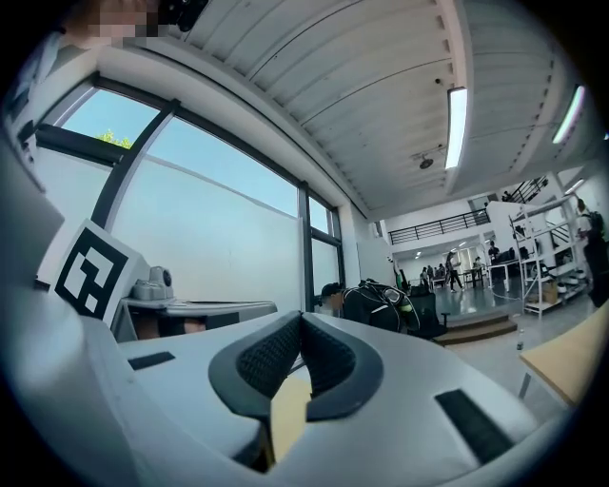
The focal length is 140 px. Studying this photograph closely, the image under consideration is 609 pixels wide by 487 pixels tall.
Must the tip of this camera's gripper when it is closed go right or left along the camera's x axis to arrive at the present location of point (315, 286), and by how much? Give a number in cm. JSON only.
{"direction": "right", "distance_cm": 18.0}

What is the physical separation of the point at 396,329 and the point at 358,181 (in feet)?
7.338

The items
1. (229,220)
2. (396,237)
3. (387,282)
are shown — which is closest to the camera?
(229,220)

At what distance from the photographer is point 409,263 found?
22.542 feet

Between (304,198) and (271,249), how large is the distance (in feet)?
2.799

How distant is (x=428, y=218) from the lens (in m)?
6.065

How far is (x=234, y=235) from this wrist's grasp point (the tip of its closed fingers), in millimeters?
1068

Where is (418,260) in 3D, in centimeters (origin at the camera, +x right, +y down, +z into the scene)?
(643.8, 88.2, 661.2)

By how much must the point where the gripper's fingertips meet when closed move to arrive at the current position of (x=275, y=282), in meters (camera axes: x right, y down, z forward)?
(-0.225, 0.291, 1.163)

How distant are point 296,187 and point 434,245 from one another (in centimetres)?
799.8

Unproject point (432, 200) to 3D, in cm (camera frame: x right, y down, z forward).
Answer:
(276.7, -92.6, 233.8)

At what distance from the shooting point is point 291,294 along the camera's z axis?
1.394 m

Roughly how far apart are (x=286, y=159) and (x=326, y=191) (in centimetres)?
85.0

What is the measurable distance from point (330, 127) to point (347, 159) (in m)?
0.579

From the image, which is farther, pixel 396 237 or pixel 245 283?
pixel 396 237

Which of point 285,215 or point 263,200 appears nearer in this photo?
point 263,200

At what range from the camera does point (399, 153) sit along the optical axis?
160.6 cm

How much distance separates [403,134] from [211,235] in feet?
7.632

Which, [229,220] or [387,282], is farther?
[387,282]

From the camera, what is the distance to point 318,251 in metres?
1.865

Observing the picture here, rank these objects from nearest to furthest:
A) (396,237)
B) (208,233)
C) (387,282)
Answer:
(208,233)
(387,282)
(396,237)

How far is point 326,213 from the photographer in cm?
249.8

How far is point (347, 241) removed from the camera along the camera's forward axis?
7.495 ft

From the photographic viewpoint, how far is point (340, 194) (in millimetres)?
2173

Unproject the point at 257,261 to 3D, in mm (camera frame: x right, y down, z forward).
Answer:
(-362, 141, 1162)

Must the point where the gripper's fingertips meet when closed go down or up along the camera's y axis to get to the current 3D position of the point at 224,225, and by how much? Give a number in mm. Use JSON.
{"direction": "up", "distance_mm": 188}

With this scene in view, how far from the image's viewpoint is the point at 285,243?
4.823 feet
